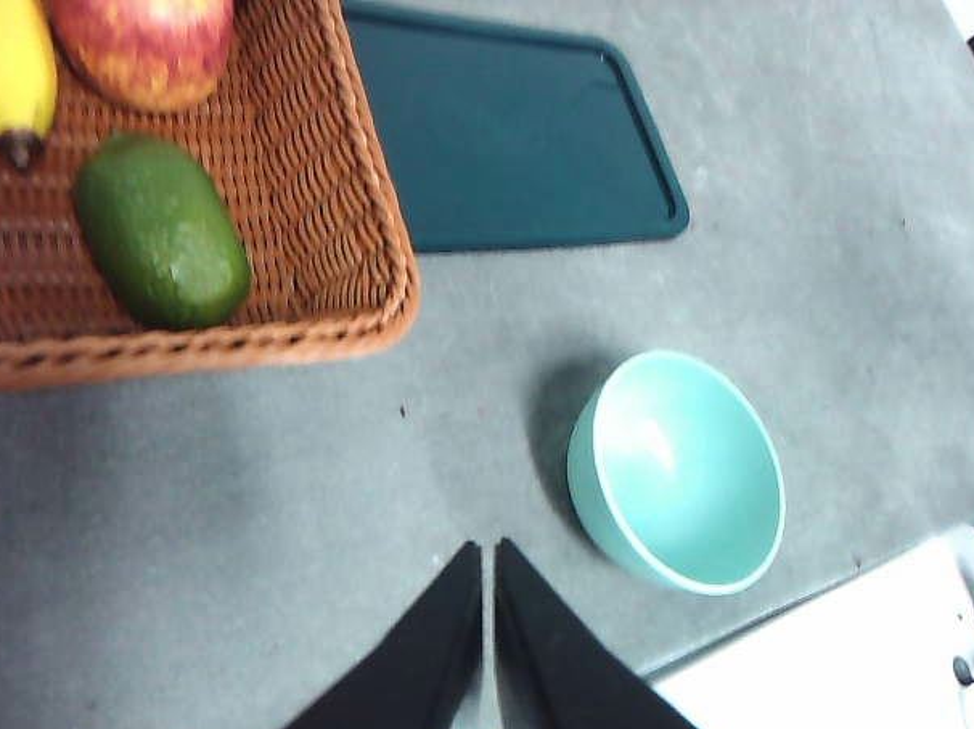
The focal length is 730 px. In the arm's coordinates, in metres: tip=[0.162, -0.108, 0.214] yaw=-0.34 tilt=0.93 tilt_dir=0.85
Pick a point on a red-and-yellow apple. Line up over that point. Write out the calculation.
Red-and-yellow apple: at (145, 45)
Spot straight below the gripper: (259, 679)
Offset right in the image ≈ -0.090 m
Offset up in the image ≈ 0.221 m
Image right, in the arm's axes = (cos(yaw), sin(yaw)) = (cos(-0.34), sin(-0.34)) = (0.943, -0.333)
Image up, in the arm's axes = (-sin(yaw), cos(yaw)) = (0.333, 0.943)
Move = offset right · image right + offset up · image up = -0.090 · (0.943, -0.333) + 0.221 · (0.333, 0.943) = (-0.011, 0.238) m
Target = tip + move = (0.162, -0.108) + (-0.011, 0.238) = (0.151, 0.130) m
Distance to move = √((-0.011)² + 0.238²) = 0.238 m
Lined up to begin with (within 0.02 m)? 0.238 ≥ 0.02, so no
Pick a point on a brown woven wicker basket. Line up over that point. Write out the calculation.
Brown woven wicker basket: at (351, 241)
Spot straight below the gripper: (259, 679)
Offset right in the image ≈ 0.003 m
Offset up in the image ≈ 0.174 m
Image right, in the arm's axes = (cos(yaw), sin(yaw)) = (cos(-0.34), sin(-0.34)) = (0.943, -0.333)
Image up, in the arm's axes = (-sin(yaw), cos(yaw)) = (0.333, 0.943)
Move = offset right · image right + offset up · image up = 0.003 · (0.943, -0.333) + 0.174 · (0.333, 0.943) = (0.061, 0.163) m
Target = tip + move = (0.162, -0.108) + (0.061, 0.163) = (0.223, 0.055) m
Distance to move = √(0.061² + 0.163²) = 0.174 m
Lined up to begin with (within 0.02 m)? 0.174 ≥ 0.02, so no
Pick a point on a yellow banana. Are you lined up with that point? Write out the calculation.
Yellow banana: at (4, 73)
Spot straight below the gripper: (259, 679)
Offset right in the image ≈ -0.132 m
Offset up in the image ≈ 0.194 m
Image right, in the arm's axes = (cos(yaw), sin(yaw)) = (cos(-0.34), sin(-0.34)) = (0.943, -0.333)
Image up, in the arm's axes = (-sin(yaw), cos(yaw)) = (0.333, 0.943)
Move = offset right · image right + offset up · image up = -0.132 · (0.943, -0.333) + 0.194 · (0.333, 0.943) = (-0.060, 0.227) m
Target = tip + move = (0.162, -0.108) + (-0.060, 0.227) = (0.102, 0.119) m
Distance to move = √((-0.060)² + 0.227²) = 0.235 m
Lined up (within 0.02 m)? 0.235 ≥ 0.02, so no
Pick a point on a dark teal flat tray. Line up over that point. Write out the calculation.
Dark teal flat tray: at (510, 135)
Spot straight below the gripper: (259, 679)
Offset right in the image ≈ 0.104 m
Offset up in the image ≈ 0.320 m
Image right, in the arm's axes = (cos(yaw), sin(yaw)) = (cos(-0.34), sin(-0.34)) = (0.943, -0.333)
Image up, in the arm's axes = (-sin(yaw), cos(yaw)) = (0.333, 0.943)
Move = offset right · image right + offset up · image up = 0.104 · (0.943, -0.333) + 0.320 · (0.333, 0.943) = (0.205, 0.267) m
Target = tip + move = (0.162, -0.108) + (0.205, 0.267) = (0.367, 0.159) m
Distance to move = √(0.205² + 0.267²) = 0.337 m
Lined up to begin with (within 0.02 m)? 0.337 ≥ 0.02, so no
